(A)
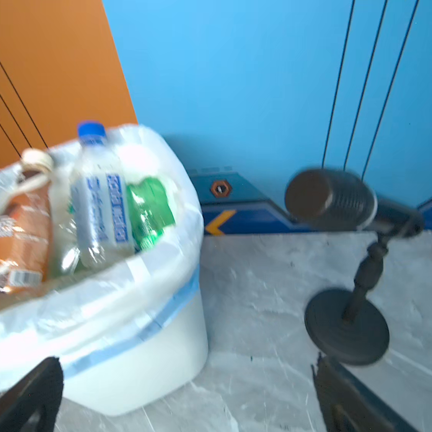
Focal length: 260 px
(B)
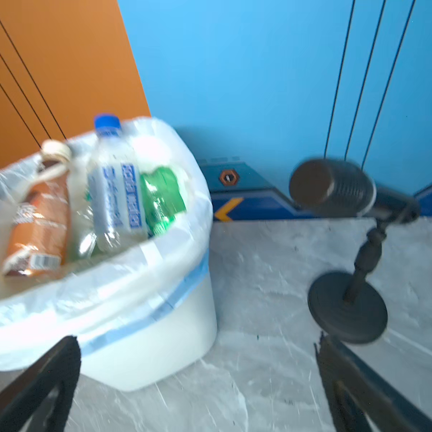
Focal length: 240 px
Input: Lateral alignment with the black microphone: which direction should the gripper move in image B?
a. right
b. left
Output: a.
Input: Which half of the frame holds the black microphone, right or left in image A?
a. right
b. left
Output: a.
